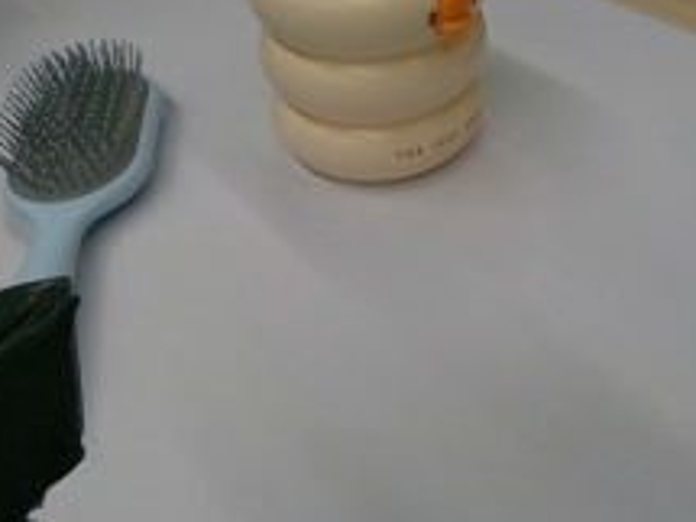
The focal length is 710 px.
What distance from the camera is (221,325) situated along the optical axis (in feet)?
0.918

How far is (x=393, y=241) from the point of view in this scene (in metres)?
0.300

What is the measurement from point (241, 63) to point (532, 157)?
7.24 inches

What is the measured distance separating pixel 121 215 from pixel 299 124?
95 millimetres

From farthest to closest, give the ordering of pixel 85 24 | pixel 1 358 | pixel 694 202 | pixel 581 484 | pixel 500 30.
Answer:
pixel 85 24 > pixel 500 30 > pixel 694 202 > pixel 581 484 > pixel 1 358

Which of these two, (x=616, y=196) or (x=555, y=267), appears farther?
(x=616, y=196)

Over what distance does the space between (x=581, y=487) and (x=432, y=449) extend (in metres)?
0.048

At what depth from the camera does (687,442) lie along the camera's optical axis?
8.85 inches

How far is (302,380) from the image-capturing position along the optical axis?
259mm

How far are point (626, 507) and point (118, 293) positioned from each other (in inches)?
8.21

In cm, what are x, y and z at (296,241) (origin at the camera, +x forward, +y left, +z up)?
(30.7, 2.2, 0.9)

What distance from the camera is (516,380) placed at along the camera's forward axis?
24.8 cm

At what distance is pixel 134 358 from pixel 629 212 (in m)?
0.212

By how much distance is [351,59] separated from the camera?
0.279 meters

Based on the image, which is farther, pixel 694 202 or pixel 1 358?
pixel 694 202

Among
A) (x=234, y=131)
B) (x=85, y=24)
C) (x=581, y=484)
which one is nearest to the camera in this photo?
(x=581, y=484)

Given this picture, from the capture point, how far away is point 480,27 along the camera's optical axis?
300 millimetres

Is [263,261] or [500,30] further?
[500,30]

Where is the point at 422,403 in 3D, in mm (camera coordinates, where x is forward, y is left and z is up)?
(246, -26, -49)

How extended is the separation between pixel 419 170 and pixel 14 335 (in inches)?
10.12

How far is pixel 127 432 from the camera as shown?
25.2 centimetres

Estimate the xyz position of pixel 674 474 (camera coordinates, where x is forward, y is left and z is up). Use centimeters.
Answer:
(21.8, -10.1, -6.6)

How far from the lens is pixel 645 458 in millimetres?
223
